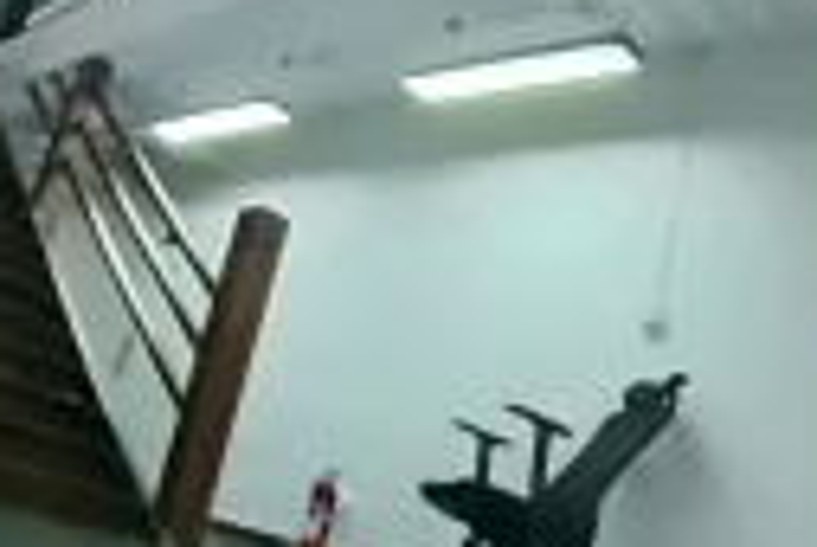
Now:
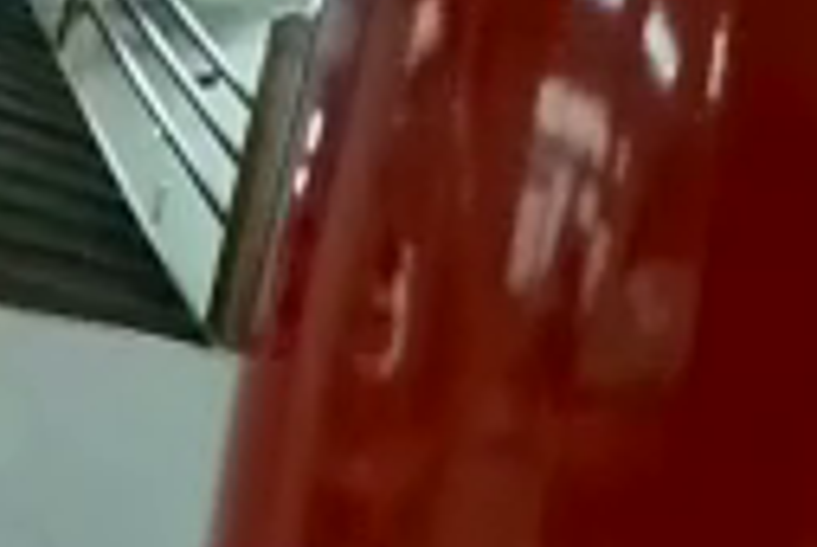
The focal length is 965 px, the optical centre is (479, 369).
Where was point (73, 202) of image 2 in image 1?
[34, 374]
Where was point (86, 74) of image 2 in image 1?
[58, 232]
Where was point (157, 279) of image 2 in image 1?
[109, 457]
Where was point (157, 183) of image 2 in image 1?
[116, 352]
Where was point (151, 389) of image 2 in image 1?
out of view
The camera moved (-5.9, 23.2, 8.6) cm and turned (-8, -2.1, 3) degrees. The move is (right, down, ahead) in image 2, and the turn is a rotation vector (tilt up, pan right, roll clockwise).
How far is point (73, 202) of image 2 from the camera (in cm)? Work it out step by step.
Same point in image 1: (34, 374)
Lens distortion: too large to triangulate
Estimated depth ≈ 335.2 cm
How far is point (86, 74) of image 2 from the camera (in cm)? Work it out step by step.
Same point in image 1: (58, 232)
Lens distortion: too large to triangulate
Estimated depth ≈ 446.2 cm
